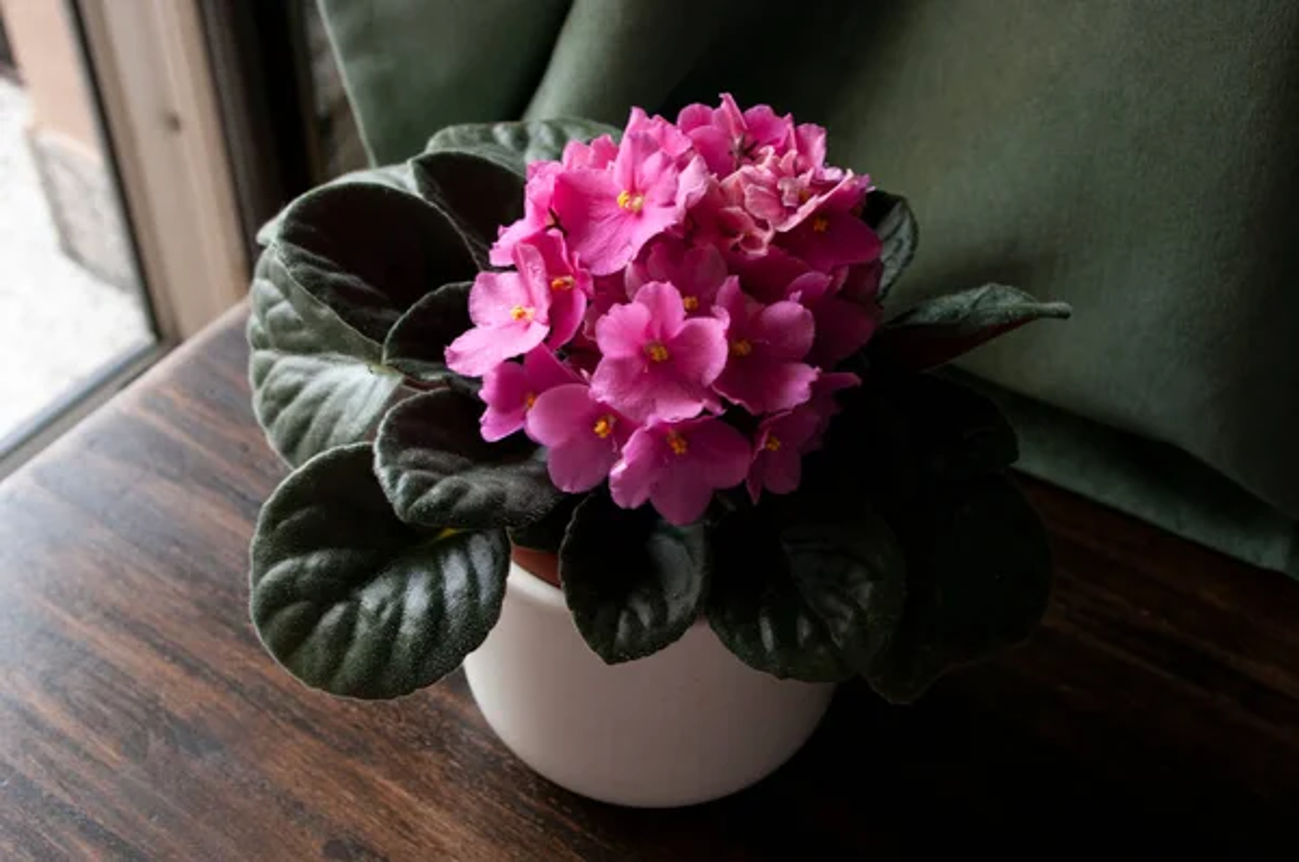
the pink flower at column 624, row 202 depth estimate (cm) = 58
which nearer the white ceramic pot or the potted plant at column 633, row 447 = potted plant
distance the green leaf at column 366, row 583 to the white ceramic pot at column 631, row 709 (cm) = 11
